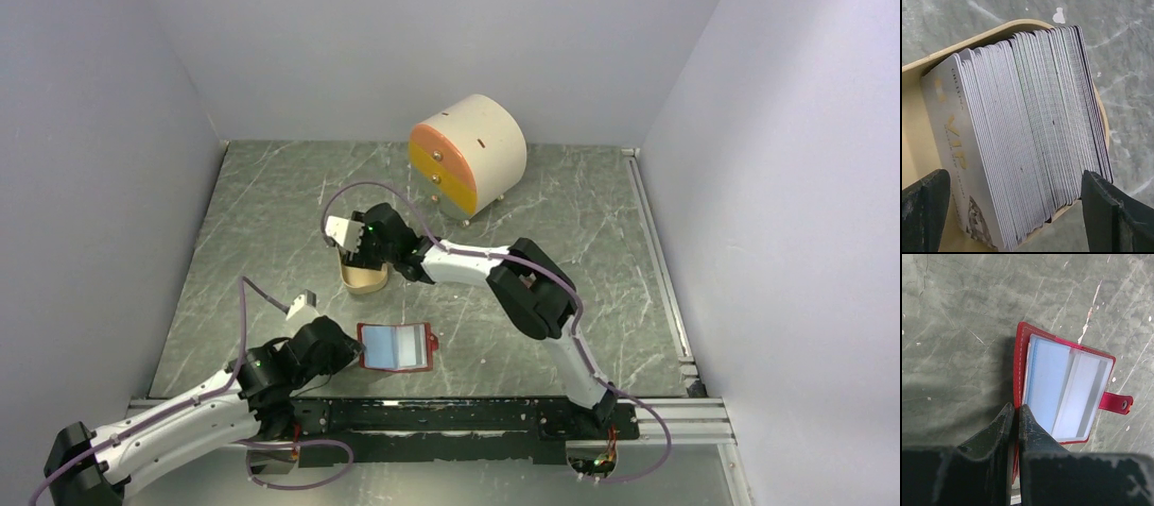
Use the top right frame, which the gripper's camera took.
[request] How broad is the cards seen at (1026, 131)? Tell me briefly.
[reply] Something like 8.9 cm.
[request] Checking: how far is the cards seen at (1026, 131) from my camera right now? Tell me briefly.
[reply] 15.1 cm, roughly.
